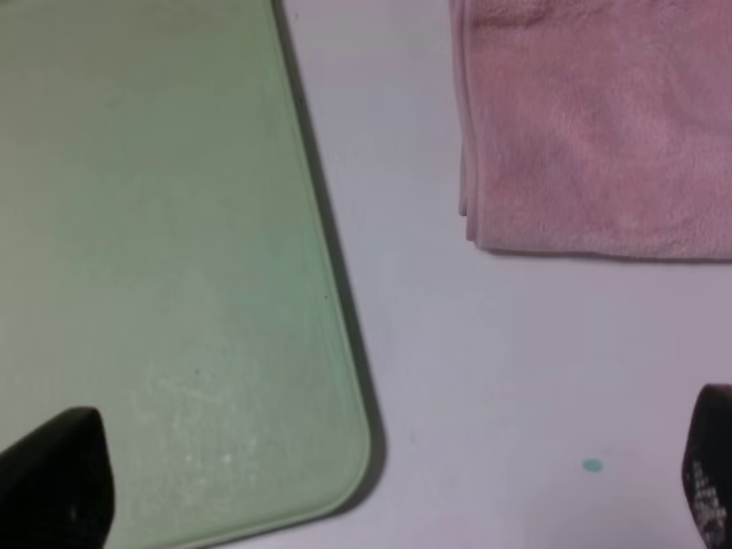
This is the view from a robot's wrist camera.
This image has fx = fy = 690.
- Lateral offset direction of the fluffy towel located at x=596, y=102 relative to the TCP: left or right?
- Right
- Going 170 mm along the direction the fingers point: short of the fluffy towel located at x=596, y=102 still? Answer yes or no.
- Yes
